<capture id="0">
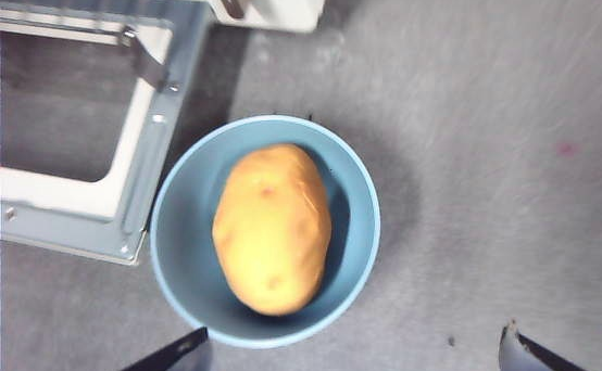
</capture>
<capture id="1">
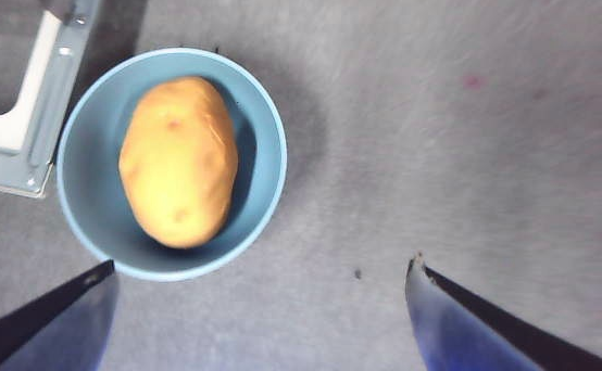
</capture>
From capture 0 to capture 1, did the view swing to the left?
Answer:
no
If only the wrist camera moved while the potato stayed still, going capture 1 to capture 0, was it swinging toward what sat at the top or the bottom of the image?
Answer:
the top
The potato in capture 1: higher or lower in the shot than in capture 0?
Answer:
higher
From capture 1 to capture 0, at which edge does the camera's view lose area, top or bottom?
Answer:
bottom
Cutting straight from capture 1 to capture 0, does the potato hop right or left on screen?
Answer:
right
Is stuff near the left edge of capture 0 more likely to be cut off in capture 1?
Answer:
yes
